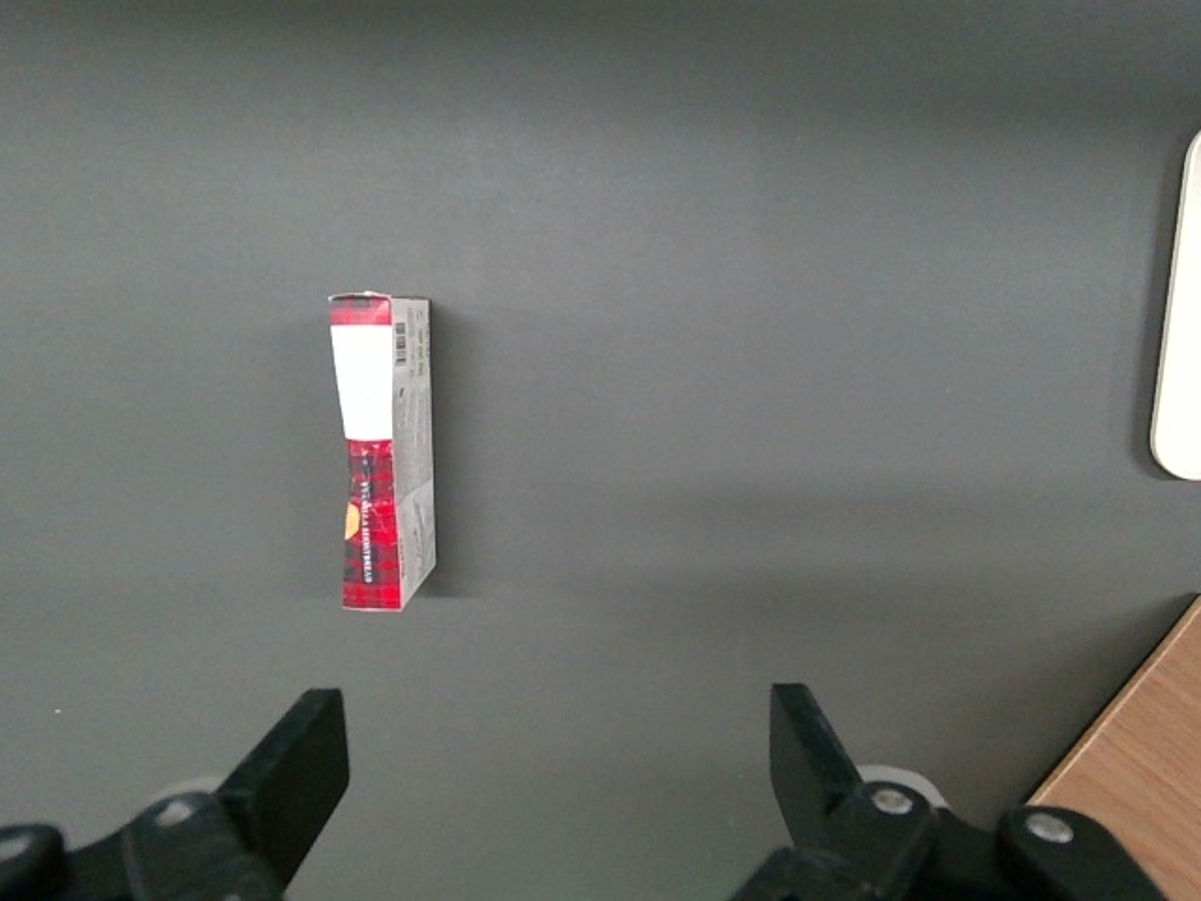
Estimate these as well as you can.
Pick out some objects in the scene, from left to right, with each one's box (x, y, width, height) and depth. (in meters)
red and white box: [328, 293, 107, 317], 0.431 m
brown wooden board: [1030, 599, 171, 302], 0.531 m

